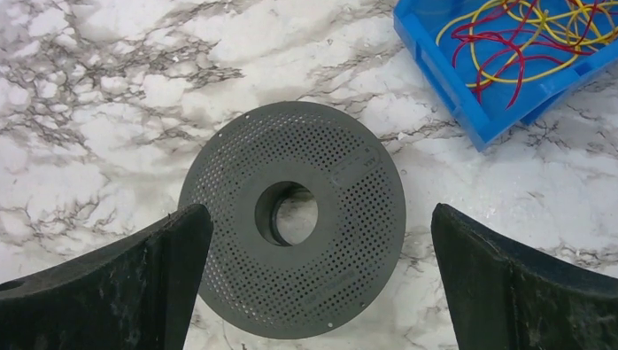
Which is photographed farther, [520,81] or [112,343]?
[520,81]

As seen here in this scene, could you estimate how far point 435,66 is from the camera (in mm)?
336

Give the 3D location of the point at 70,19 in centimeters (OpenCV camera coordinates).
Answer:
(-30.8, -20.1, 50.7)

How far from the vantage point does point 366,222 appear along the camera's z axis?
0.308 metres

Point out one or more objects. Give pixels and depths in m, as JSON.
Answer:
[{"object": "black perforated spool", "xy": [353, 215], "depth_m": 0.311}, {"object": "blue bin", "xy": [434, 53], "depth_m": 0.333}]

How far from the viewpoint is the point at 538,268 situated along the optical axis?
79 millimetres

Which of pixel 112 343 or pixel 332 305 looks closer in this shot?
pixel 112 343

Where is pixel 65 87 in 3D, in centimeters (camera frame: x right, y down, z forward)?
(-30.0, -10.9, 48.7)

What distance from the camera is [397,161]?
37.8 centimetres

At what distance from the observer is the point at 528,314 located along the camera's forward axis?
0.074 m

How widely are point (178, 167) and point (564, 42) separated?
41.8 centimetres

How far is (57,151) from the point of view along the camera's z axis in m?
0.471

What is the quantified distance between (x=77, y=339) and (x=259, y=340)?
0.325m

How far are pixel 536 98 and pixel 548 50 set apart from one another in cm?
14.2

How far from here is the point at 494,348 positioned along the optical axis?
3.56 inches

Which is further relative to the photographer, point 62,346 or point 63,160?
point 63,160

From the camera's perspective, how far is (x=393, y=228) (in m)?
0.303

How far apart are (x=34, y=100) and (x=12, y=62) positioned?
0.230 feet
